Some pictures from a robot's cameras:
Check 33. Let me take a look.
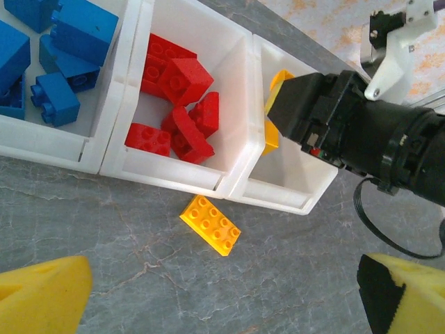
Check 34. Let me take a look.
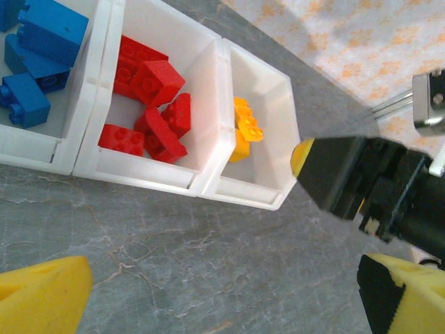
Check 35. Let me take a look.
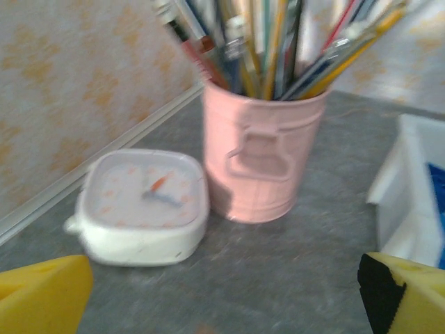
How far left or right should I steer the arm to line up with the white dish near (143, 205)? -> Left 58 millimetres
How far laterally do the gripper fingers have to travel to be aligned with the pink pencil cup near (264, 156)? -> Right 29 millimetres
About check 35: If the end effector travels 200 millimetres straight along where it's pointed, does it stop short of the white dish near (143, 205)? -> No
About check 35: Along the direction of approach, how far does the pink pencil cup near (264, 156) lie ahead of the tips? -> 108 millimetres
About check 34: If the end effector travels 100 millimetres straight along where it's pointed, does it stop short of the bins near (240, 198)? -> Yes
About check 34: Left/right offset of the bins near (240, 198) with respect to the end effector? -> Right 20 millimetres
